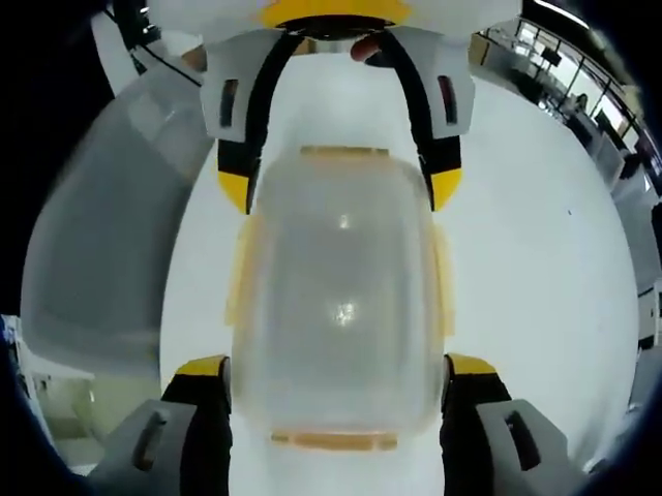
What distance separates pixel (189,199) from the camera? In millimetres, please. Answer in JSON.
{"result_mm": 220}
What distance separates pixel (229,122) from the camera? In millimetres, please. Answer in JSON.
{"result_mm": 86}
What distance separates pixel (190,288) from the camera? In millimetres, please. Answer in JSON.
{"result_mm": 181}
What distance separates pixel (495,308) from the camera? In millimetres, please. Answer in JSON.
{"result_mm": 168}
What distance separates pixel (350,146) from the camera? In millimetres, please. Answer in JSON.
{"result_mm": 241}
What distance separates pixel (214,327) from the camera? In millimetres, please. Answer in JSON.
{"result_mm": 168}
